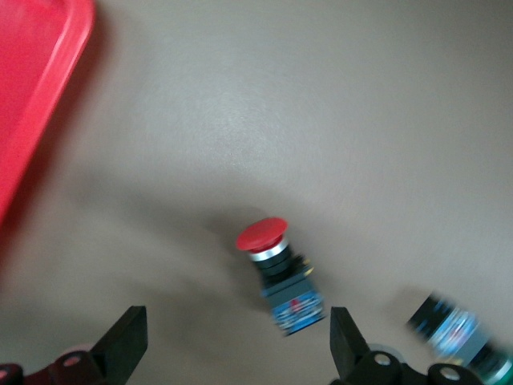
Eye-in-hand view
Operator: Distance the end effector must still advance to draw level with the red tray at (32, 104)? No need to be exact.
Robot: 3 cm
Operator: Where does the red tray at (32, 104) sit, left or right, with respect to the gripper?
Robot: left
